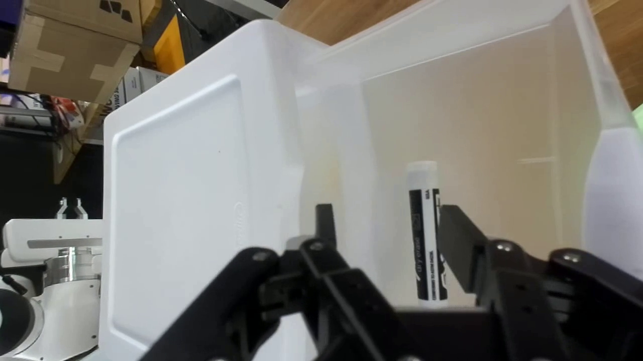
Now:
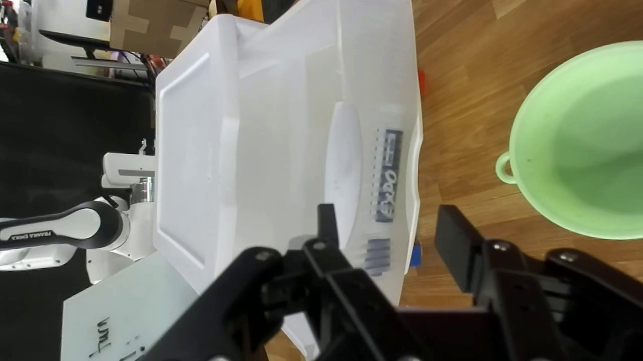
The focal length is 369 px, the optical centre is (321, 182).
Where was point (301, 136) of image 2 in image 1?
[364, 186]
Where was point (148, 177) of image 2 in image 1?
[71, 248]
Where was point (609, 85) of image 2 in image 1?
out of view
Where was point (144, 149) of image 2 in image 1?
[64, 212]
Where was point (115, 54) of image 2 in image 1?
[8, 98]
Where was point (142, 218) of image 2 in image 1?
[62, 304]
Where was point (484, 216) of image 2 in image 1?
hidden
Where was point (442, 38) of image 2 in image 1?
hidden
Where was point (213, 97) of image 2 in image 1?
[250, 136]
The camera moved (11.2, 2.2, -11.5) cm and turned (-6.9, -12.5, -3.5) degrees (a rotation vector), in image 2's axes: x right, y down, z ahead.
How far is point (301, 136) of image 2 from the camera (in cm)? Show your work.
Same point in image 1: (364, 186)
Lens distortion: small
Without the rotation = (364, 186) rotated by (6.9, 12.5, 3.5) degrees = (451, 146)
Disparity in x = 451 - 301 = 150 px
Pixels from centre = 451 - 321 = 130 px
Depth = (focal length * move right - pixels from centre * move ahead) / disparity = (369 * 11.2 - 130 * (-11.5)) / 150 = (4132.8 - (-1495)) / 150 = 5627.8 / 150 = 37.5 cm
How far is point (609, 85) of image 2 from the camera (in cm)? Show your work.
Same point in image 1: out of view, so can't triangulate
Estimated depth: about 33.2 cm
